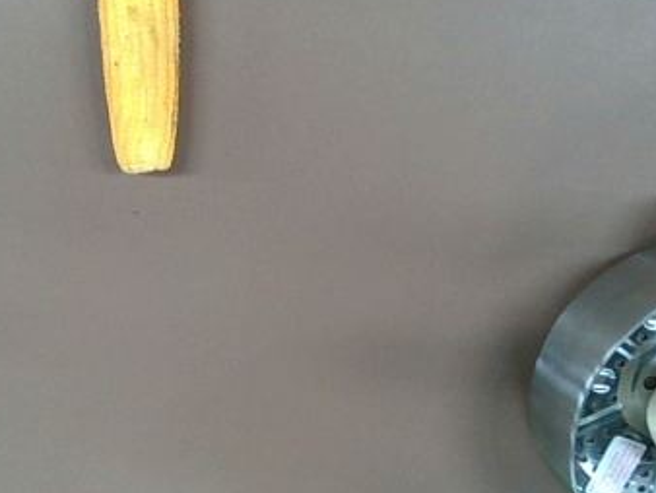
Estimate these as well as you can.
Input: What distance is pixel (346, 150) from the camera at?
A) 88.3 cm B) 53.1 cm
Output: B)
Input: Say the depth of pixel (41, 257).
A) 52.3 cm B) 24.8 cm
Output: A)
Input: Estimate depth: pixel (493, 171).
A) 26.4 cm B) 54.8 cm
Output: B)
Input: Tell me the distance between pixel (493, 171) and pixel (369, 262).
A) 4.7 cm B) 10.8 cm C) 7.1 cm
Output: B)
